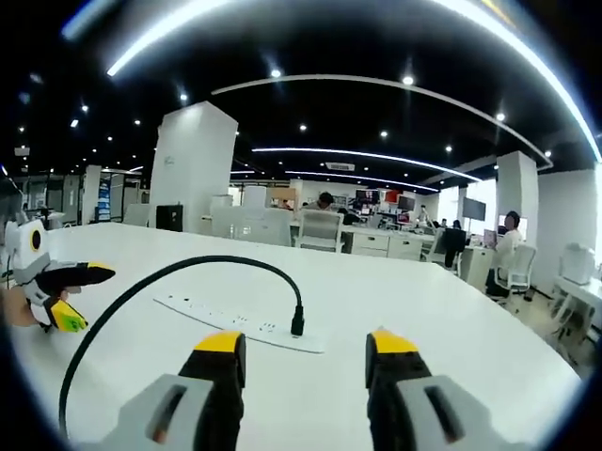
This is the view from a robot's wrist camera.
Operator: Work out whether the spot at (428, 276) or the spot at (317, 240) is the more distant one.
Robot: the spot at (317, 240)
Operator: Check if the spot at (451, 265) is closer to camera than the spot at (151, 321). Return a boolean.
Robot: false
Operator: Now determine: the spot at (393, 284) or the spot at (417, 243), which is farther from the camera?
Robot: the spot at (417, 243)
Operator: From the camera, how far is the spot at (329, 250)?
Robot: 2.10 meters
